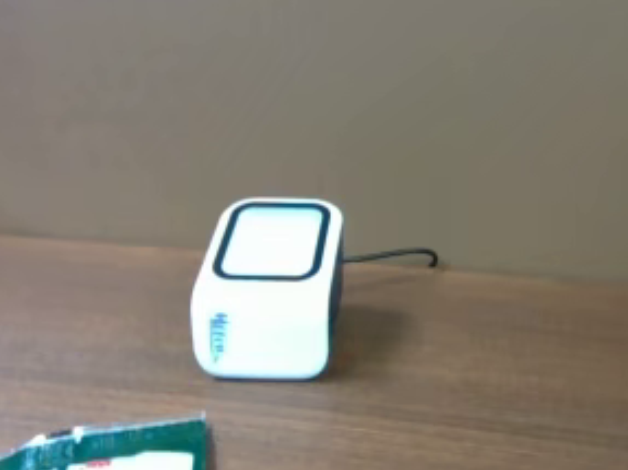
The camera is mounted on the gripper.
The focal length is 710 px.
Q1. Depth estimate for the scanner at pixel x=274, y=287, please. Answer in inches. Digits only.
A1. 18.5

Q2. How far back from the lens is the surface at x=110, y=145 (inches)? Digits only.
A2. 27.6

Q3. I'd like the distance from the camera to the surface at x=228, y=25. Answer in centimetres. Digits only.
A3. 61.9

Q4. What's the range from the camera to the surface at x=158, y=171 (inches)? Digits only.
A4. 27.4

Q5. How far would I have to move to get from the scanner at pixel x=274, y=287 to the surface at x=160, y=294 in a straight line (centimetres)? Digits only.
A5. 17.6

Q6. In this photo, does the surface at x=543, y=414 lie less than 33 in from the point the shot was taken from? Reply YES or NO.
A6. YES.

